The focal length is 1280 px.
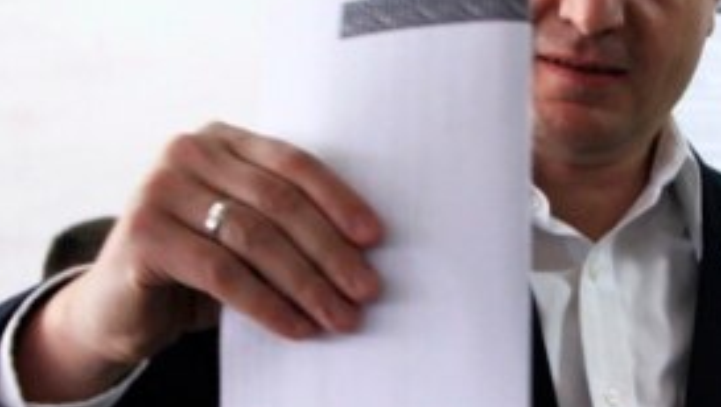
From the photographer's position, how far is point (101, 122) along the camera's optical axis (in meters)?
2.72

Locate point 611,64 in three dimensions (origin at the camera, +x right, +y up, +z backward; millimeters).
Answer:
(153, 85, -775)

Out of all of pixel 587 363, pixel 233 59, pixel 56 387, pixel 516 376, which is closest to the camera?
pixel 516 376

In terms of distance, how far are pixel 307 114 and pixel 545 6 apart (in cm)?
25

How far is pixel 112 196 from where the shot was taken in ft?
8.96

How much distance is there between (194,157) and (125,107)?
2.16 metres

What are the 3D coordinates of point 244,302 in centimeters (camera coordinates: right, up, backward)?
(-5, -4, -57)

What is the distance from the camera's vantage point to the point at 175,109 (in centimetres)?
271

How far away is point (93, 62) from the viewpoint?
2.73 metres

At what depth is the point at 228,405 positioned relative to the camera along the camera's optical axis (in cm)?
58

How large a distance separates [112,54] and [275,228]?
2.22 metres

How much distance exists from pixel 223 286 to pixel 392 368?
84 millimetres

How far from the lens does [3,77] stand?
2.75 m

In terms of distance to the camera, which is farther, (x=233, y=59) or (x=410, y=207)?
(x=233, y=59)

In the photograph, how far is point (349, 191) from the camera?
564 millimetres

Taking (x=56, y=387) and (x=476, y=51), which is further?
(x=56, y=387)

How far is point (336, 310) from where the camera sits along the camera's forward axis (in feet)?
1.83

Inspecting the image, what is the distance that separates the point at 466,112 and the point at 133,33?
225 centimetres

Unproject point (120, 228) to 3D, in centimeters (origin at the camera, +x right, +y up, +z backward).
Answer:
(-11, -1, -62)

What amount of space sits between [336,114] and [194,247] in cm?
9

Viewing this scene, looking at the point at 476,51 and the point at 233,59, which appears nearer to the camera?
the point at 476,51

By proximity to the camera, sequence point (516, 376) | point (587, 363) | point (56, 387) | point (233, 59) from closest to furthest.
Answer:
1. point (516, 376)
2. point (56, 387)
3. point (587, 363)
4. point (233, 59)

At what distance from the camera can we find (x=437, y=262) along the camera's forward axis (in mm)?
550
